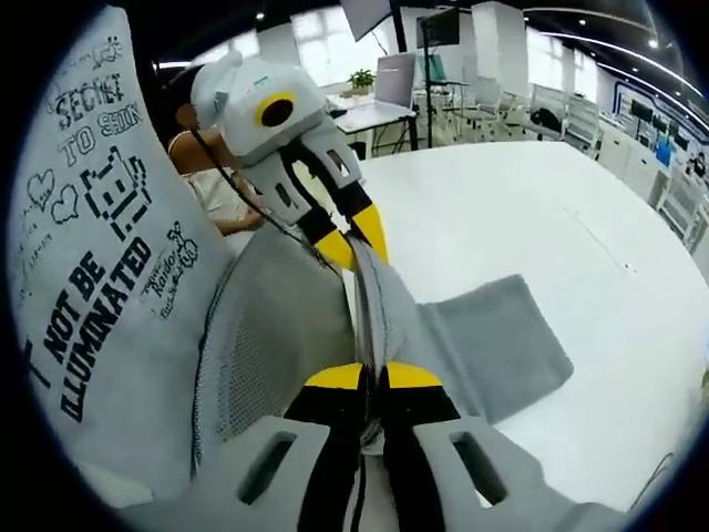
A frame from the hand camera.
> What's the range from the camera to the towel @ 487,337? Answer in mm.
280 mm
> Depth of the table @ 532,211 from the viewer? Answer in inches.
17.4 in
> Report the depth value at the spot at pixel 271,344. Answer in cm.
22.8 cm
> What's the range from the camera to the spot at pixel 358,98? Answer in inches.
81.7 in
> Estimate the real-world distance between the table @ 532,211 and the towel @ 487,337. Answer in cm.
35.1 cm
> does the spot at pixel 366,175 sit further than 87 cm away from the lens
no
